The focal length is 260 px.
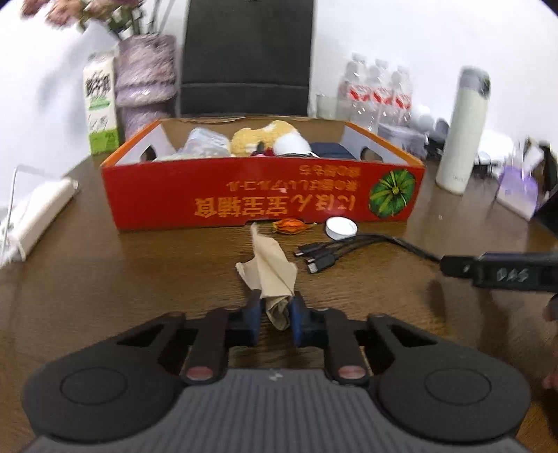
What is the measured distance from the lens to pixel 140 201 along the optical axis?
213 millimetres

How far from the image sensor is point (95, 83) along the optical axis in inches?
14.90

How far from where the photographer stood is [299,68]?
0.430 m

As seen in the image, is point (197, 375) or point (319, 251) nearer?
point (197, 375)

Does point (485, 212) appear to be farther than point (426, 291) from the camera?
Yes

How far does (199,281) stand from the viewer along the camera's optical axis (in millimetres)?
188

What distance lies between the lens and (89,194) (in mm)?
298

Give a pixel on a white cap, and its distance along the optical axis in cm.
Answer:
[341, 228], 24.2 cm

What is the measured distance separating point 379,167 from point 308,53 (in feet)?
1.107

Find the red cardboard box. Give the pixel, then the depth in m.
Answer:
(261, 195), 0.231 m

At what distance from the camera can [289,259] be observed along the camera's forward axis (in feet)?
0.704

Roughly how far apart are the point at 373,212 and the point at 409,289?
10.1cm

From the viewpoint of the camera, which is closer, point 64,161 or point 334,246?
point 334,246

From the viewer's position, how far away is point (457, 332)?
0.154m

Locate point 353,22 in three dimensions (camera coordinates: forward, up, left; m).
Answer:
(0.458, 0.514, -0.184)

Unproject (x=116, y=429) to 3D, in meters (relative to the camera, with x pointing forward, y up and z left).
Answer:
(0.033, -0.039, 0.032)

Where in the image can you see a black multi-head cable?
(331, 253)

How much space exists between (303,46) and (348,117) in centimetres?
21.5

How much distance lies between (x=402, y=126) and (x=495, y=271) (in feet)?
1.900

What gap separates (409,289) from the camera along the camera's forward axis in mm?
193

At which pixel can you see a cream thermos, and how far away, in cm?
(462,139), 34.0 cm

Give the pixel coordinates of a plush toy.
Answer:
(265, 138)

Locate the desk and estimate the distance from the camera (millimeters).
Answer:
(104, 279), 177 millimeters
